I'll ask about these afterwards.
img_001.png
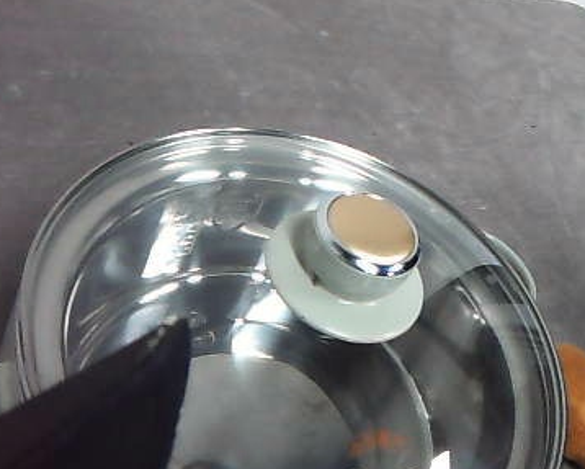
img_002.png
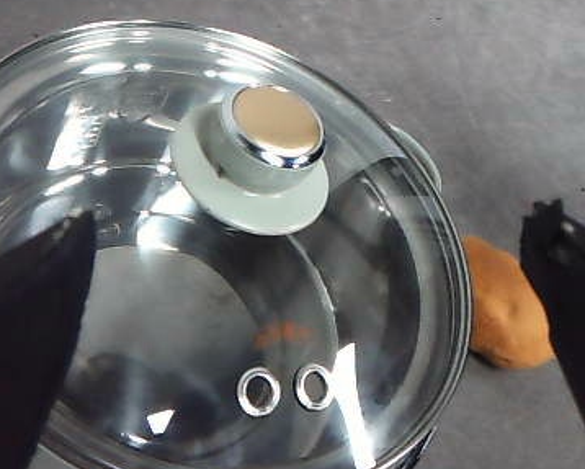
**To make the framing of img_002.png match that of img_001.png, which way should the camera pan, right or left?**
left

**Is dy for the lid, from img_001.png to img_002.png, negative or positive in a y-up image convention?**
positive

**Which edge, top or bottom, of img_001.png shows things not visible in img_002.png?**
top

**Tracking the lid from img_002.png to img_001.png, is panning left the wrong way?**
yes

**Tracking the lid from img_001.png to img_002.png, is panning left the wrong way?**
no

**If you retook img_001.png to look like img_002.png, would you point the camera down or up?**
down

